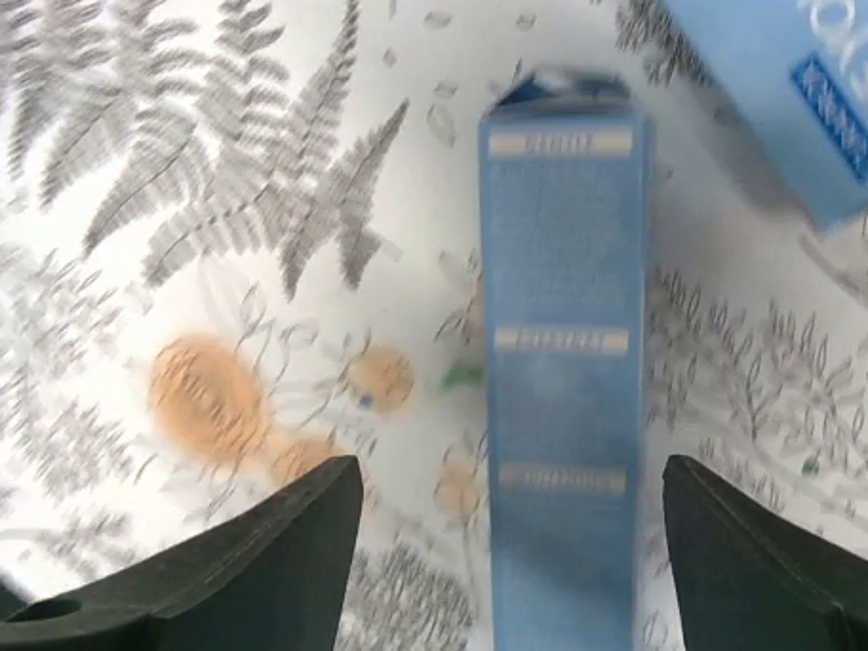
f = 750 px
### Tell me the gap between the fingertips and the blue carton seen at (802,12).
9.6 cm.

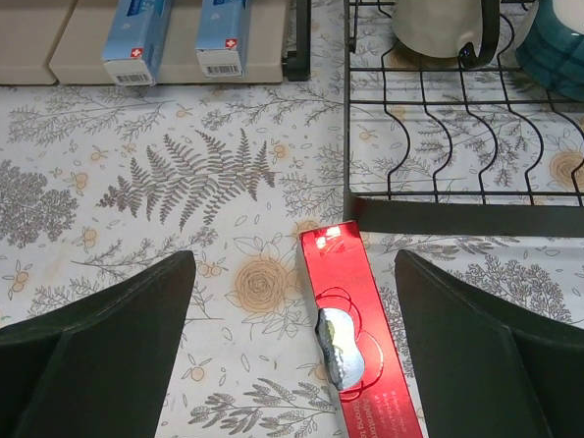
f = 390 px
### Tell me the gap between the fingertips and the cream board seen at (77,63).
34.7 cm.

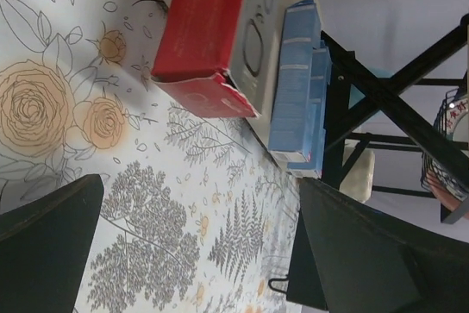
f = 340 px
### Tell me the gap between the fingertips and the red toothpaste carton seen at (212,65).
5.2 cm.

